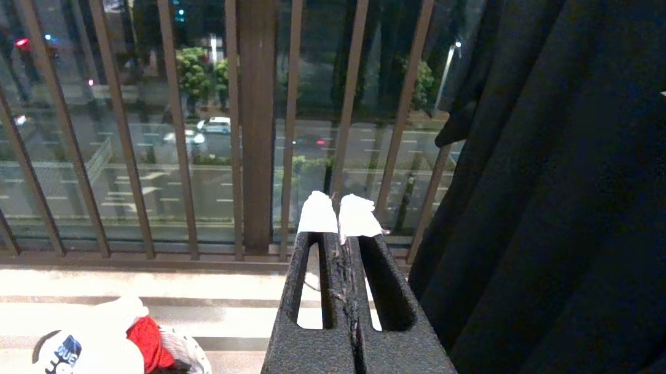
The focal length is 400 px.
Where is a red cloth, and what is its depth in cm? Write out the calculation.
Location: (143, 333)
Edge pixels: (137, 321), (160, 367)
Size in the image = sqrt((160 - 137)**2 + (367 - 321)**2) = 51 px
Real size ~ 11.1 cm
Distance from the camera = focal length * real size / size in the image = 400 * 11.1 / 51 = 87.1 cm
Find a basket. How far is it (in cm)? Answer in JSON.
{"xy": [179, 342], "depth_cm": 84.4}
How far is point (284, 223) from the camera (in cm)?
111.3
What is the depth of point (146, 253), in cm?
118.7
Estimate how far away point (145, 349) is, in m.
0.83
